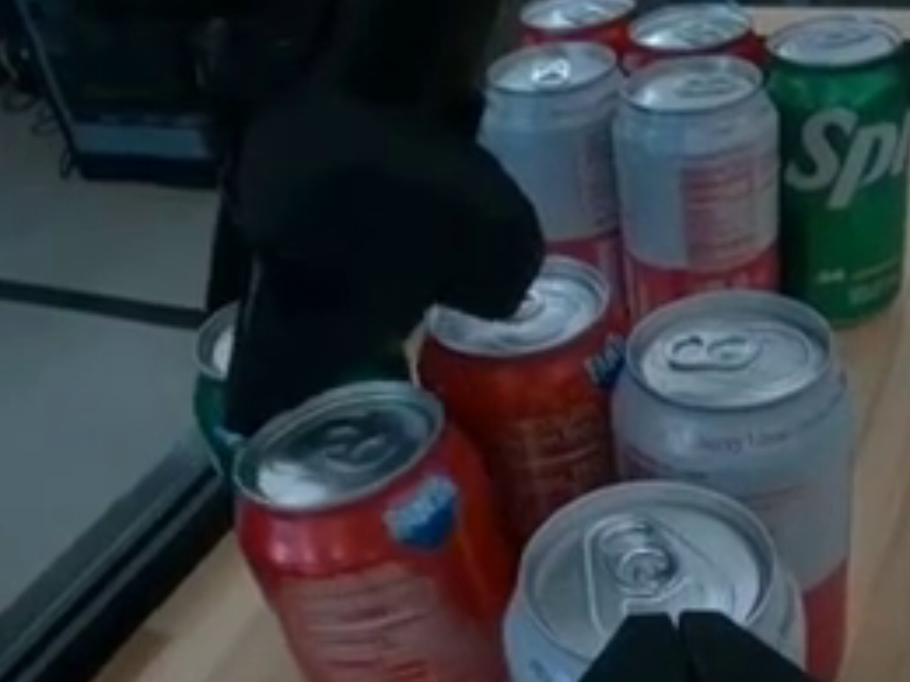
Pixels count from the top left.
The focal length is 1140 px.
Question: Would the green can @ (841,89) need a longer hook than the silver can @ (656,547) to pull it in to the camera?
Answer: Yes.

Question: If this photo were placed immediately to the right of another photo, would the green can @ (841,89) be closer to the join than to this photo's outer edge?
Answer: No.

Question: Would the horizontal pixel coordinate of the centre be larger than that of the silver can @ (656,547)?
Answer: No.

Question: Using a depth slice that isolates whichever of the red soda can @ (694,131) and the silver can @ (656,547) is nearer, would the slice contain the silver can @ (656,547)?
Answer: Yes.

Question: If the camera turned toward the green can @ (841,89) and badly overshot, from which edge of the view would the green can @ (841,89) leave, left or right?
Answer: Left.

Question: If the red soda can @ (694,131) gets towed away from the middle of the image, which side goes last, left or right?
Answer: Left.

